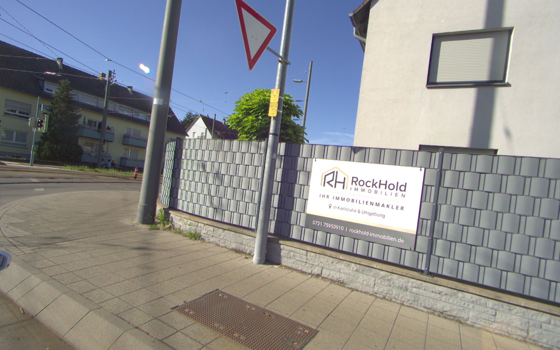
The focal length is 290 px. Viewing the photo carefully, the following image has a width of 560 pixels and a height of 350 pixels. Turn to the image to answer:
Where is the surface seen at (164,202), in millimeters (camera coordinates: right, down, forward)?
(-2648, 438, 6548)

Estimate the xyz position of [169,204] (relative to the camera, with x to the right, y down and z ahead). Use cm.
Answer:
(-237, 44, 611)

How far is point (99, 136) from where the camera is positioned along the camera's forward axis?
3456 centimetres

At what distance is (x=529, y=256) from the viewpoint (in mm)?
3054

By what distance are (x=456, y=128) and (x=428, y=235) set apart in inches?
206

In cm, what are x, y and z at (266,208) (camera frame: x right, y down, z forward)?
(-22, 37, 435)

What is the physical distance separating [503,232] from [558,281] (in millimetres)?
613

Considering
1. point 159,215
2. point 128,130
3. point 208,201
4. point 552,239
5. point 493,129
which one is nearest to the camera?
point 552,239

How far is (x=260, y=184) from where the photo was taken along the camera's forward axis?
15.5 feet

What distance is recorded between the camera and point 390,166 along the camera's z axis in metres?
3.77

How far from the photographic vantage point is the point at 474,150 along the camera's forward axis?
7426 millimetres

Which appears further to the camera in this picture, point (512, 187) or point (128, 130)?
point (128, 130)

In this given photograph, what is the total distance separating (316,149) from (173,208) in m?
3.53

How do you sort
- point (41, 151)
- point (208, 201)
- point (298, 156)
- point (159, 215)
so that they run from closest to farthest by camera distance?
point (298, 156)
point (208, 201)
point (159, 215)
point (41, 151)

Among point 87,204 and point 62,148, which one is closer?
point 87,204

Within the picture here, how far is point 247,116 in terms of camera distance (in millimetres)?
7651

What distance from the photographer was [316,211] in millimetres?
4229

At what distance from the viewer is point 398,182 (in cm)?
368

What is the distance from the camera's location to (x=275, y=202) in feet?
14.9

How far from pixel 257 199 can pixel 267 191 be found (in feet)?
1.47

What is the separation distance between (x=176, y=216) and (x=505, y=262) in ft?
17.0

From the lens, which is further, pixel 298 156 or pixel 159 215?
pixel 159 215

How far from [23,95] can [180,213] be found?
113 feet
